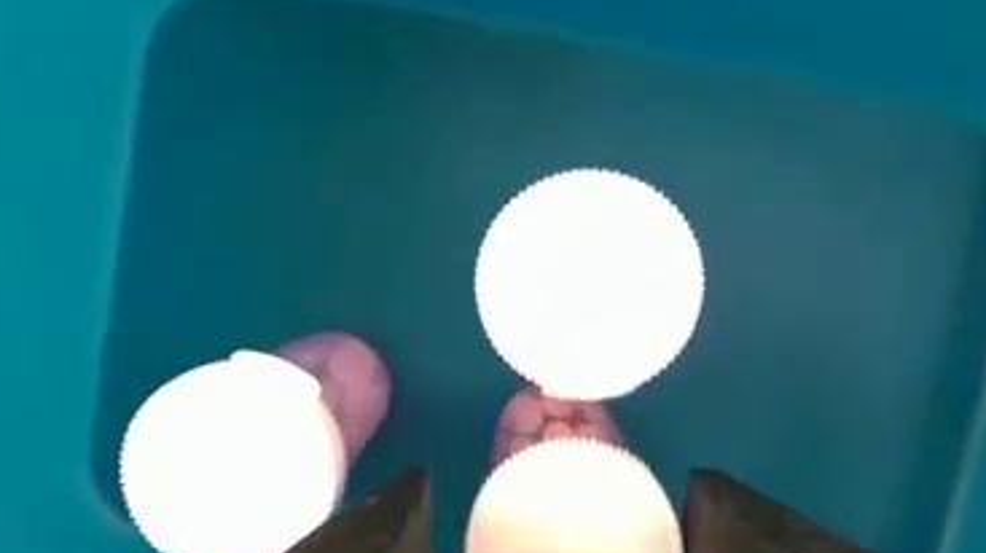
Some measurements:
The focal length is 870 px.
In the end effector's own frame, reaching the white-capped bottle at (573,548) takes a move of 0.1cm to the right, 0.1cm down and 0.8cm back.
